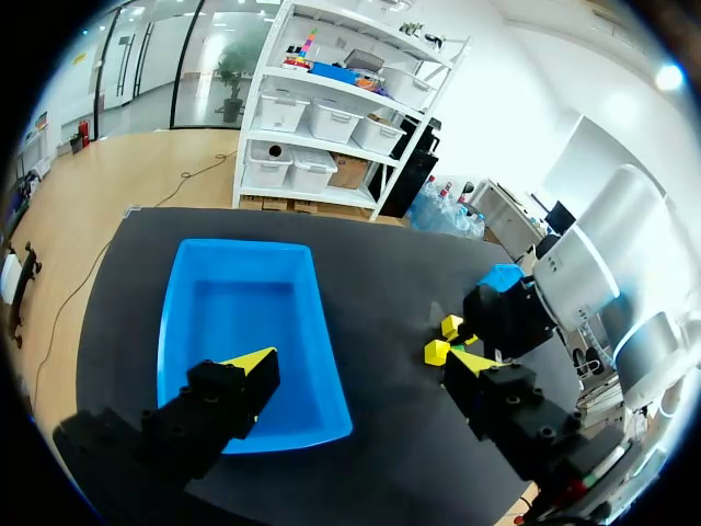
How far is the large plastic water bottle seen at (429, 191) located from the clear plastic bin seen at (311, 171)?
105.6 centimeters

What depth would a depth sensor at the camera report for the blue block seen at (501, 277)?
48.1 centimeters

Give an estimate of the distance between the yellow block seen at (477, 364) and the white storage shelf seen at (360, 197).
177.7 centimeters

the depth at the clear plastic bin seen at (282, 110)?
104.6 centimeters

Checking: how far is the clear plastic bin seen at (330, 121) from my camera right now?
118.1 centimeters

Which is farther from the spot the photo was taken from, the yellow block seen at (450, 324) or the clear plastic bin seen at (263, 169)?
the clear plastic bin

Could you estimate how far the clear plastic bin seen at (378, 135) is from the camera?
134.6 centimeters

